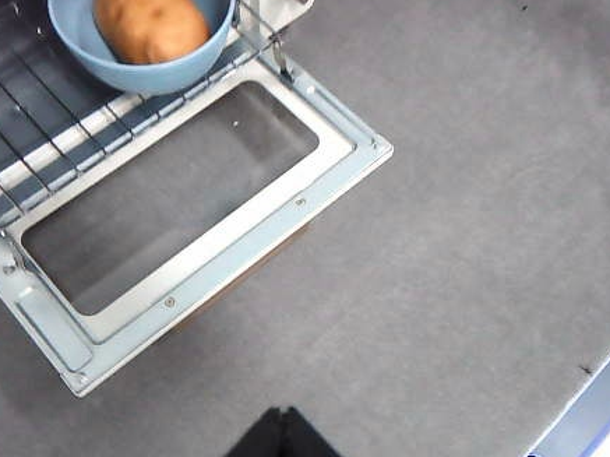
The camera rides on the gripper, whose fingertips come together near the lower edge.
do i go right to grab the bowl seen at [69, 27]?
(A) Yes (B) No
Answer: (B) No
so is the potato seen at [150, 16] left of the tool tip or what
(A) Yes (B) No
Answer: (A) Yes
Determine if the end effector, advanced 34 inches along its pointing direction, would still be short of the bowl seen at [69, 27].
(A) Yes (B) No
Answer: (B) No
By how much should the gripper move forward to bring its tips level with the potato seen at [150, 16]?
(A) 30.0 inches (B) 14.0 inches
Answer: (B) 14.0 inches
